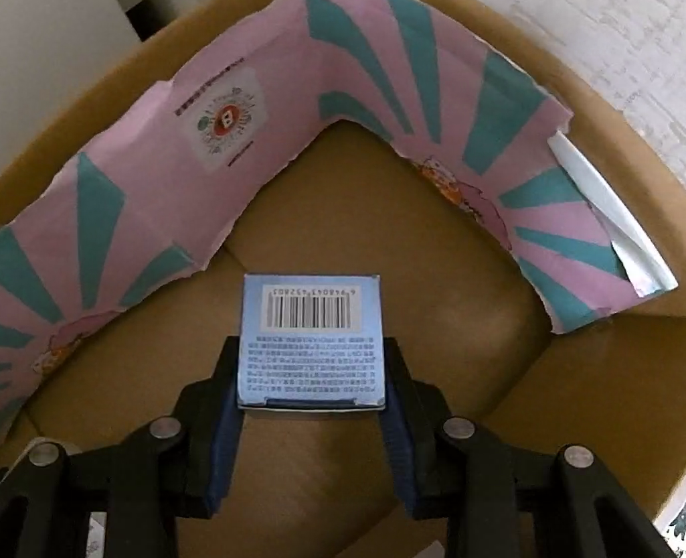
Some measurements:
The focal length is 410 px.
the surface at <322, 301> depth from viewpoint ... 0.104 m
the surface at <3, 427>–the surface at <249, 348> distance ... 0.198 m
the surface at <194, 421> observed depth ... 0.081 m
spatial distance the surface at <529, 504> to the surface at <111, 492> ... 0.081 m
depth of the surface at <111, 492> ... 0.057 m
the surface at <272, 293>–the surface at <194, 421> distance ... 0.039 m
